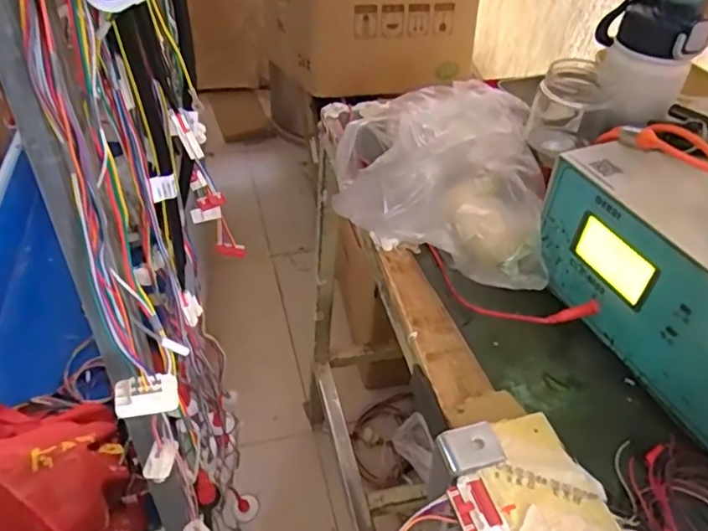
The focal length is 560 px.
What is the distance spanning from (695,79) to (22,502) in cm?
113.7

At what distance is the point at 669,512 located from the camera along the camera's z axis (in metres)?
0.372

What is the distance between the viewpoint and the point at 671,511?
0.374 meters

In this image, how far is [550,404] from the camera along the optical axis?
0.443 metres

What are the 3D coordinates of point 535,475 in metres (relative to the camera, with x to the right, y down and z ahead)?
(0.121, 0.140, 0.373)

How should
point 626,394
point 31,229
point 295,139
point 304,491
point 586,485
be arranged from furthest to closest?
point 295,139 > point 31,229 > point 304,491 > point 626,394 > point 586,485

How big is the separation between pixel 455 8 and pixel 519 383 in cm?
116.3

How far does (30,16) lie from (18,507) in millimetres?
864

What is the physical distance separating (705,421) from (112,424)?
992mm

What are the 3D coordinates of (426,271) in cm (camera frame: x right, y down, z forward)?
(7.2, 0.6, 55.0)

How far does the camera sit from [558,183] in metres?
0.475

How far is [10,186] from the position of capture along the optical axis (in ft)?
4.640

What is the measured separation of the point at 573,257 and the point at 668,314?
0.096 meters

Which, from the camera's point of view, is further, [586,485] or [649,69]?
[649,69]

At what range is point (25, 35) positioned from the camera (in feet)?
0.815

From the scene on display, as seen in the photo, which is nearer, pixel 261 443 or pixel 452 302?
pixel 452 302

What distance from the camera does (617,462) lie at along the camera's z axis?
40.3 centimetres

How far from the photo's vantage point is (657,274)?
40.4 centimetres

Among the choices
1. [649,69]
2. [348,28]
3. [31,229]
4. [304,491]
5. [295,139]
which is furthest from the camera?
[295,139]

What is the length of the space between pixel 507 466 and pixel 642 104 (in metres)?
0.360

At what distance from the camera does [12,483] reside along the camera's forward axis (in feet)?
2.831

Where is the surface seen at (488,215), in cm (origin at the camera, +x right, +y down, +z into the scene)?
(10.7, -3.9, 44.3)

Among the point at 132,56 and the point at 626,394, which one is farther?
the point at 626,394
